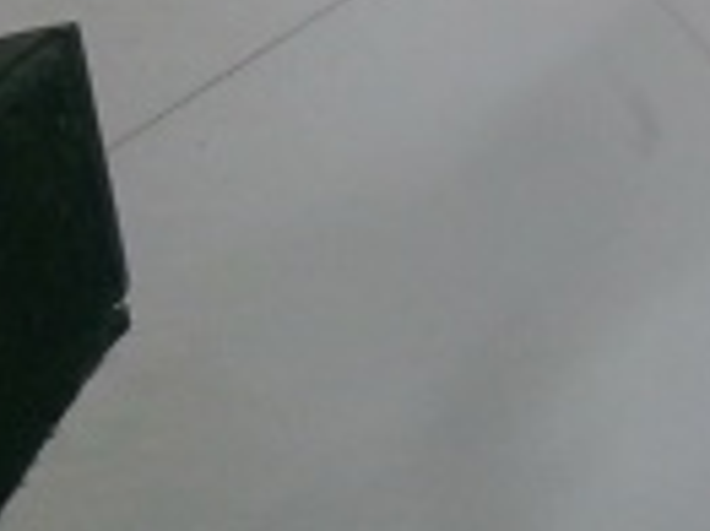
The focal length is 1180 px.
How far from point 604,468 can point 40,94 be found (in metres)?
0.110

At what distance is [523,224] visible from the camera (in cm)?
18.2

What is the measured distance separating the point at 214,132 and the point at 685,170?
0.245 feet

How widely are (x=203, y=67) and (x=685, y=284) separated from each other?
8.3 cm

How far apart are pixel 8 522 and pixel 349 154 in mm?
69

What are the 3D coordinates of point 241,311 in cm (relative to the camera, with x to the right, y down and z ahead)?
(-1.5, 0.6, 17.6)

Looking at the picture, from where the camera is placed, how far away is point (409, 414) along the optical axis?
0.172m

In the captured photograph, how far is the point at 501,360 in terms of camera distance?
17.5cm

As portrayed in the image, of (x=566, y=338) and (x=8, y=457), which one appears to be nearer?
(x=8, y=457)

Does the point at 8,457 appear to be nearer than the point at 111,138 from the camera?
Yes

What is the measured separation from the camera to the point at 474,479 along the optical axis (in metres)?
0.169

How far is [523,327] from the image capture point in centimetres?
17.7

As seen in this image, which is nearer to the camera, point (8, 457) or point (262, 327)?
point (8, 457)

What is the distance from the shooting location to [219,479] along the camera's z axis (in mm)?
168

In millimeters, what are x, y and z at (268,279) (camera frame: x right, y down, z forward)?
(-12, 2, 178)

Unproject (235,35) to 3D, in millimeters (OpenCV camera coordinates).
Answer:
(-18, -37, 191)

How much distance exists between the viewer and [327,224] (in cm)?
18.1

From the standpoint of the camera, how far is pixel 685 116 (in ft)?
0.623

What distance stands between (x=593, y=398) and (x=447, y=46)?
0.062 meters

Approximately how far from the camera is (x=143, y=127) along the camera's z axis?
185 mm

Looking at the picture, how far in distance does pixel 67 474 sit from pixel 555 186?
8.1 centimetres
